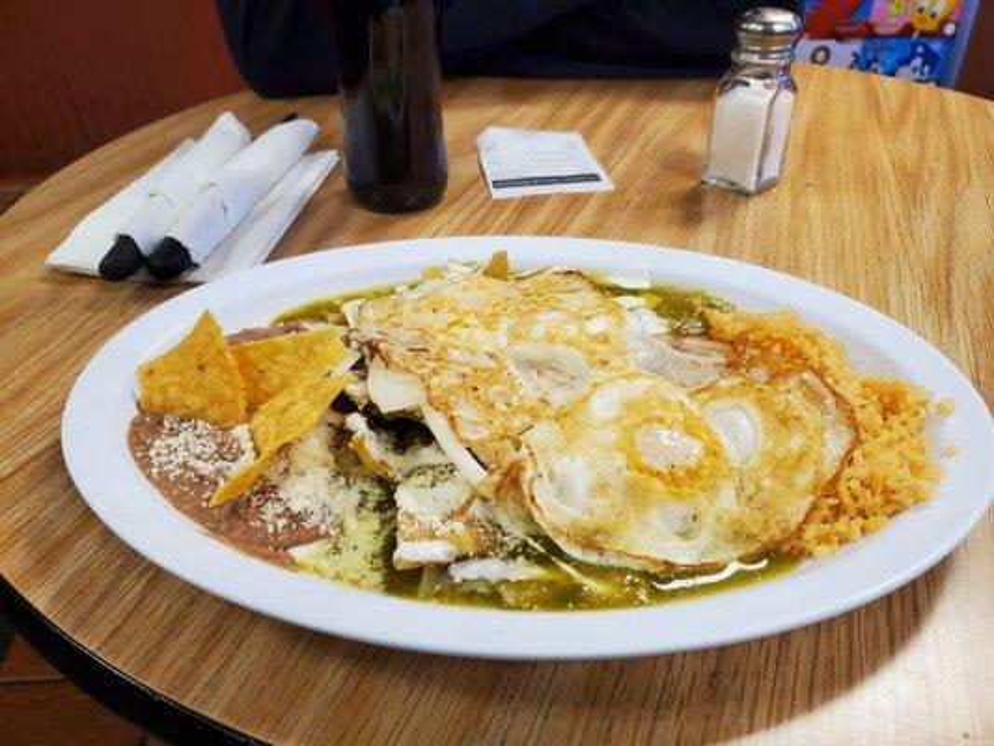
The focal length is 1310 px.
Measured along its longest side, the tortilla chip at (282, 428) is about 6 cm.
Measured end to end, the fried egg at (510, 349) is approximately 13 cm.
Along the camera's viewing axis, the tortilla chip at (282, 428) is 47 cm out.
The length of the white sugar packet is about 7 cm.
